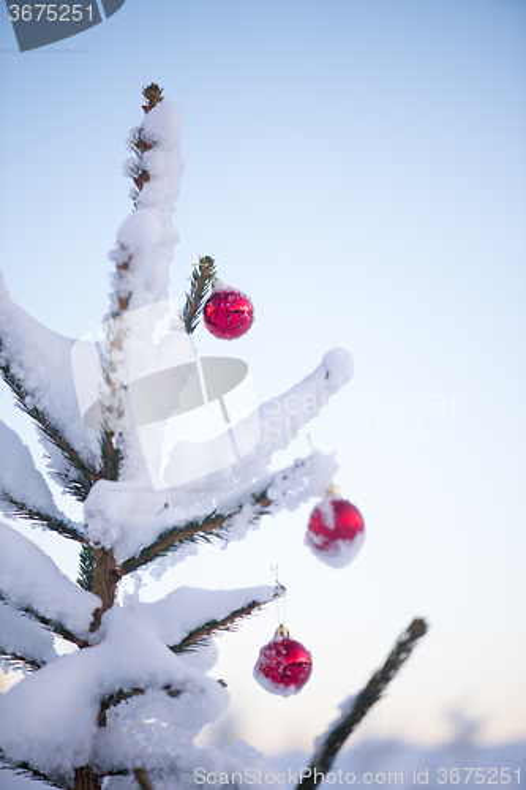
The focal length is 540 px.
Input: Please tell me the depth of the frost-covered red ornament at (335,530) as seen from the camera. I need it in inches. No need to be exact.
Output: 20 inches
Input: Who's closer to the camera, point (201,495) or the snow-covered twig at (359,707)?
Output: the snow-covered twig at (359,707)
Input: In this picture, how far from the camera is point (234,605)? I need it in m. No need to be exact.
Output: 0.71 meters
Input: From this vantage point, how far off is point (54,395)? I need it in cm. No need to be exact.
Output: 70 centimeters
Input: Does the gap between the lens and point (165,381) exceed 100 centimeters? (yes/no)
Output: no
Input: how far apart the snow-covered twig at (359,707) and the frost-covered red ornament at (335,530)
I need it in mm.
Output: 147 millimeters
